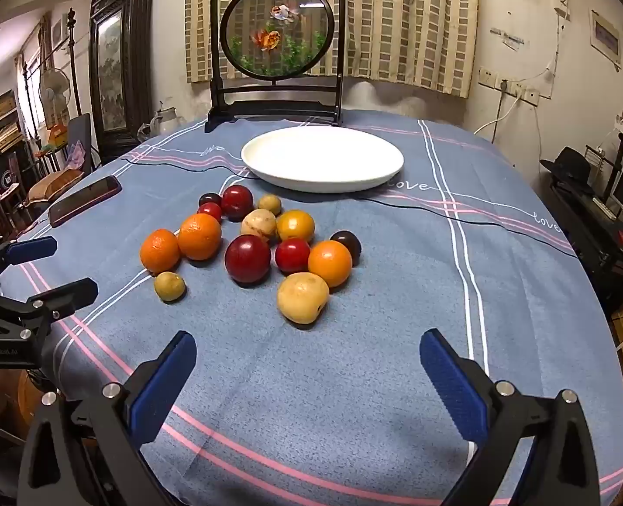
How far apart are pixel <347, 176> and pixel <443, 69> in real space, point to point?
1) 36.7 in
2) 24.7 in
1) 36.7 in
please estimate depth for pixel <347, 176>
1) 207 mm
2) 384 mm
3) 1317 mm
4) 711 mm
2) 384 mm
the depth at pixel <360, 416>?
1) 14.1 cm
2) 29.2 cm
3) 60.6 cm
1) 14.1 cm
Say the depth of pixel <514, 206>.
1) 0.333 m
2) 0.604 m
1) 0.333 m
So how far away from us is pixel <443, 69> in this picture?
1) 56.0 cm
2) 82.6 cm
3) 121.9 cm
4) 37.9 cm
2) 82.6 cm
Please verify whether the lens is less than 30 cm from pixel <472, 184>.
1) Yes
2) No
2) No
